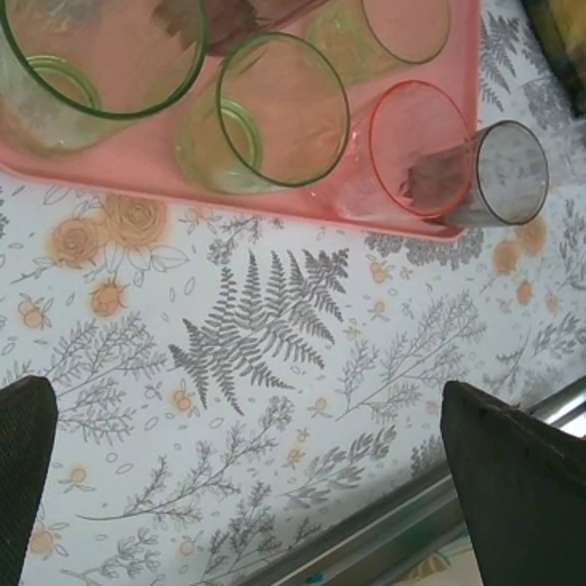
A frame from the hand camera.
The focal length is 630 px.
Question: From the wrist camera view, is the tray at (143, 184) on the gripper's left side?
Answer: Yes.

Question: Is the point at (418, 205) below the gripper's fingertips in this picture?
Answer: No.

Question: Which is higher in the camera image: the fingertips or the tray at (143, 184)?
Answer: The tray at (143, 184).

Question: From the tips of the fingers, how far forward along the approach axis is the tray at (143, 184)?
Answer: About 23.2 centimeters.

